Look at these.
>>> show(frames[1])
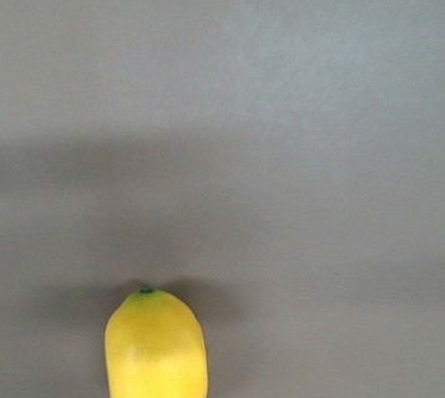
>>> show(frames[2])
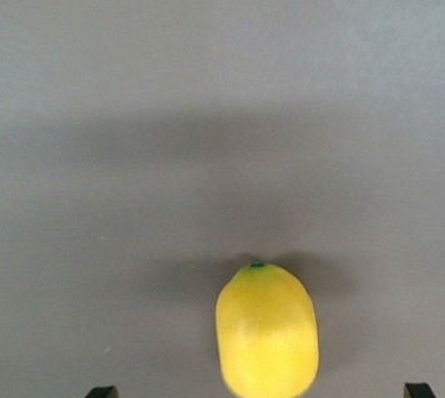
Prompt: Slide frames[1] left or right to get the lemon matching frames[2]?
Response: Right

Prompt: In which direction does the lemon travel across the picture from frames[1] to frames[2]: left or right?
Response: Right

